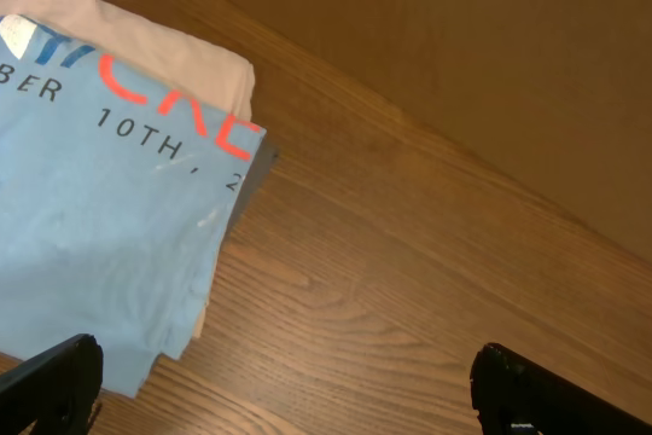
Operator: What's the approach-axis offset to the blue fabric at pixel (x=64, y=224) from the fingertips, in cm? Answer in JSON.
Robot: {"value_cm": 16.6}
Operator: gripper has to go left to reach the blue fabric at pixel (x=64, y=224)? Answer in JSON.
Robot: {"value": true}
